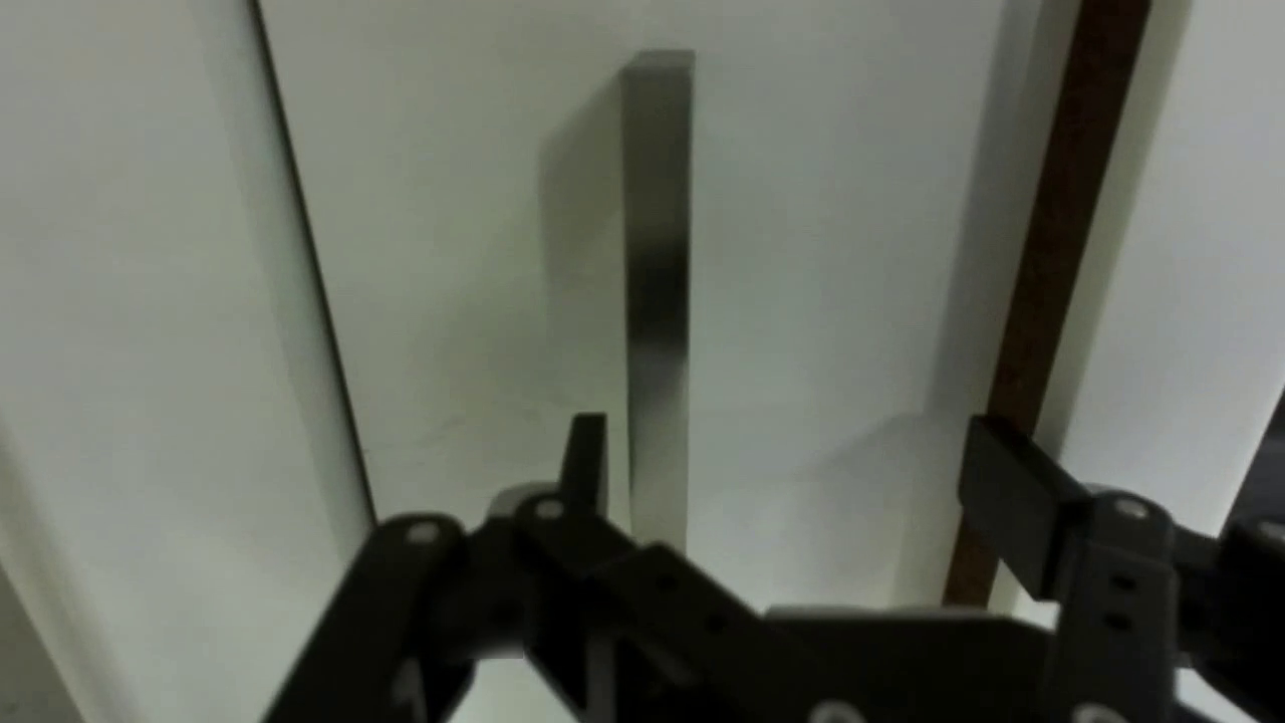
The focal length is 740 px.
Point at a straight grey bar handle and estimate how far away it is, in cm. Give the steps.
Position in the image: (658, 251)
Edges: (624, 300), (689, 301)
Apparent span = sqrt((689 - 624)**2 + (301 - 300)**2) = 65 px
Physical span ~ 1.3 cm
Distance from the camera = focal length * physical span / apparent span = 740 * 1.3 / 65 = 14.8 cm
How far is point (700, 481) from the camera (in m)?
0.19
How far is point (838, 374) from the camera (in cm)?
17.4
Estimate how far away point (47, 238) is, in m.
0.17
